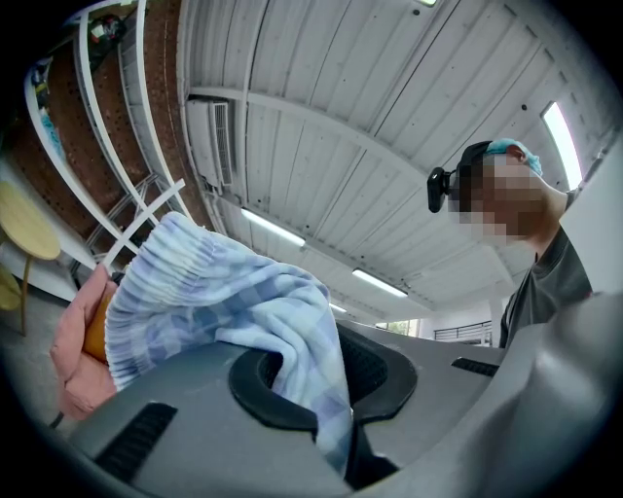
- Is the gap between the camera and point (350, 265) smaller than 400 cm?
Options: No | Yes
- Yes
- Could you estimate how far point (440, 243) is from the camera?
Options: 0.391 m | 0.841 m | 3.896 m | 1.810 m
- 1.810 m
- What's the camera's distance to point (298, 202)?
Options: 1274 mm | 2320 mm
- 2320 mm
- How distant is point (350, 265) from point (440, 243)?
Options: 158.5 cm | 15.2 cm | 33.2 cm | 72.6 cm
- 158.5 cm
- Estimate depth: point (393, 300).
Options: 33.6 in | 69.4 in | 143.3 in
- 143.3 in
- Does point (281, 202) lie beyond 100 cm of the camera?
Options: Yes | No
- Yes
